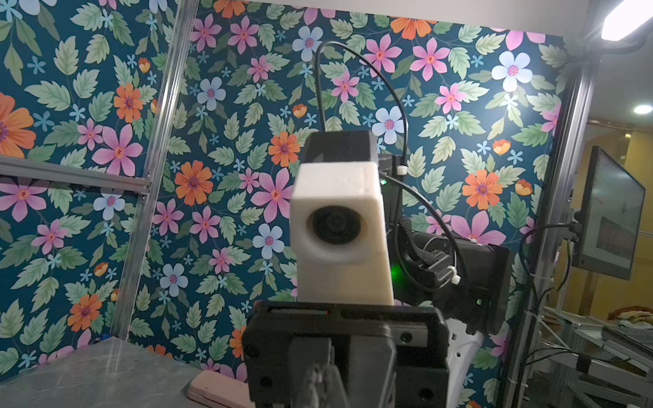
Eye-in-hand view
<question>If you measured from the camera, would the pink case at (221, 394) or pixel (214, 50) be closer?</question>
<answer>the pink case at (221, 394)</answer>
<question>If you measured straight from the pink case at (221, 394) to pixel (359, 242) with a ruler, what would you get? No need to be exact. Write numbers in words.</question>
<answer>sixty-seven centimetres</answer>
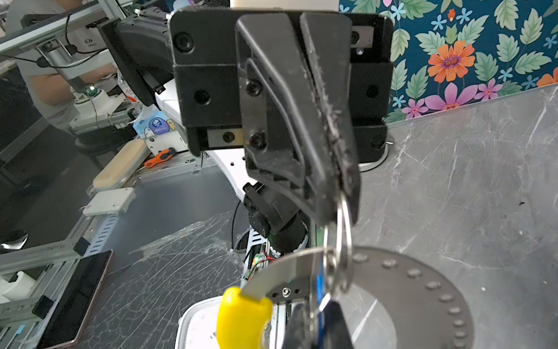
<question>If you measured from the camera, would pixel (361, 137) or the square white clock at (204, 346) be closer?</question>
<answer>pixel (361, 137)</answer>
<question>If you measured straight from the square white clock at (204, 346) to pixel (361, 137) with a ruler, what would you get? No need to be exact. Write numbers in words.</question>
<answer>thirty-eight centimetres</answer>
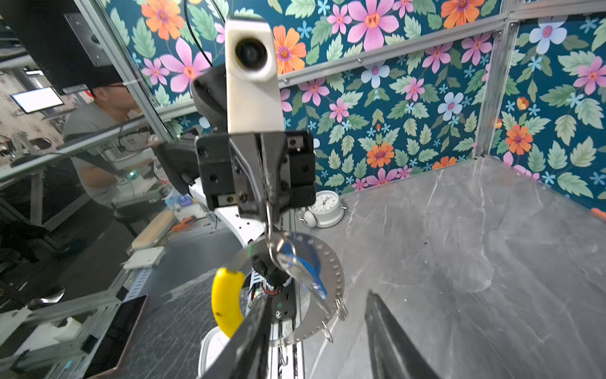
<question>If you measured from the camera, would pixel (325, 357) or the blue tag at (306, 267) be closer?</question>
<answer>the blue tag at (306, 267)</answer>
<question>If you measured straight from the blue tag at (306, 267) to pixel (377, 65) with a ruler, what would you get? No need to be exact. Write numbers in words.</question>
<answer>sixty-six centimetres</answer>
